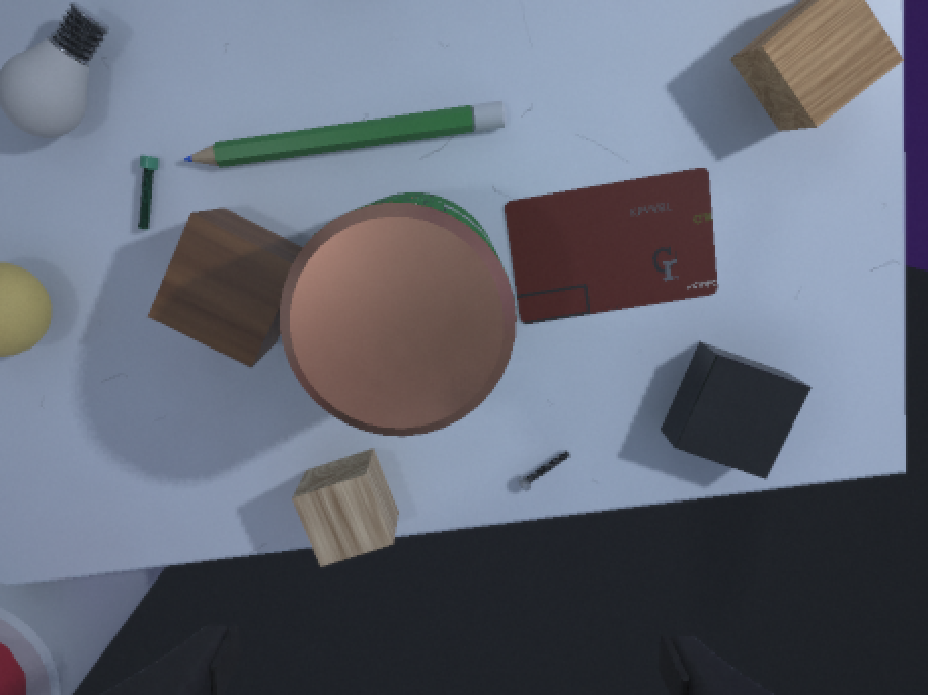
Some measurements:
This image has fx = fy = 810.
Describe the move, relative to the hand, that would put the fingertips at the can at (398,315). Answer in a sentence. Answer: To land the fingertips on the can at (398,315), translate the gripper 2 cm left, 5 cm up and 10 cm forward.
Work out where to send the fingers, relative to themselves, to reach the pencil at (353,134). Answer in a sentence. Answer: The three-part move needed to put the fingertips on the pencil at (353,134) is 4 cm left, 11 cm up and 20 cm forward.
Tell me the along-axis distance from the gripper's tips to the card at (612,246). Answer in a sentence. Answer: Depth-wise, along the approach, the card at (612,246) lies in front of the fingers by 21 cm.
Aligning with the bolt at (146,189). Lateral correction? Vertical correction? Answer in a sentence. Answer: To line the gripper up with the bolt at (146,189), it should move 13 cm left and 9 cm up.
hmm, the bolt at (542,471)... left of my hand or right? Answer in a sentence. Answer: To grasp the bolt at (542,471), the jaws have to slide right.
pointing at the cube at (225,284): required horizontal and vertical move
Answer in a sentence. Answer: Aligning the claw with the cube at (225,284) in the gripper's frame takes 9 cm left and 5 cm up.
